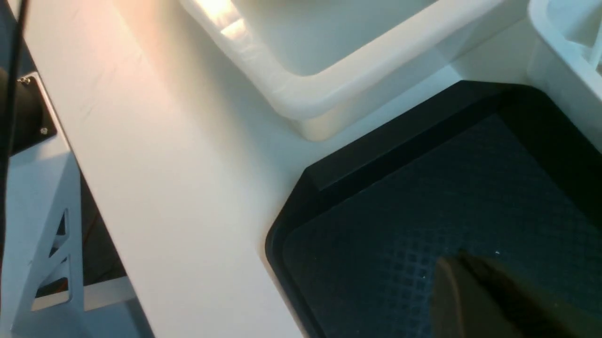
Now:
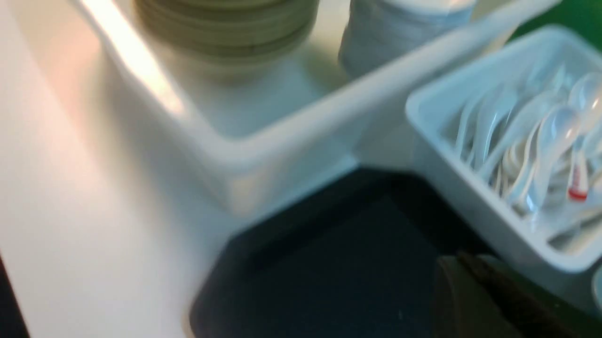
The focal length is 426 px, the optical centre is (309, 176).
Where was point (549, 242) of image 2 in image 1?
out of view
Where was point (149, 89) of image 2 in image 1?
[206, 19]
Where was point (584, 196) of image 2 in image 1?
out of view
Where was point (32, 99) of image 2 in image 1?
[101, 22]
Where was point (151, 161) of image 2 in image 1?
[223, 88]
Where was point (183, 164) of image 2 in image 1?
[256, 90]
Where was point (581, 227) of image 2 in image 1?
out of view
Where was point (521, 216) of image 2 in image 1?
out of view
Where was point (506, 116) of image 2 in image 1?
out of view
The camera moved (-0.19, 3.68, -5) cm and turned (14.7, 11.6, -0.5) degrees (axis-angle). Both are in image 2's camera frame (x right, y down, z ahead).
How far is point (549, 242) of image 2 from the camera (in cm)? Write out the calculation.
Same point in image 1: out of view, so can't triangulate
Depth ≈ 43.4 cm
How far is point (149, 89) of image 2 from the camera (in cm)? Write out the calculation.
Same point in image 1: (206, 19)
Lens distortion: small
Without the rotation = (206, 19) rotated by (-14.7, -11.6, 0.5) degrees = (119, 127)
Shift in y = 127 - 89 = 38 px
Pixels from centre = 127 - 176 = -49 px
Depth = (focal length · move down - pixels from centre · move ahead) / shift = (426 · 3.68 - (-49) · (-5)) / 38 = (1567.68 - 245) / 38 = 1322.68 / 38 = 34.8 cm
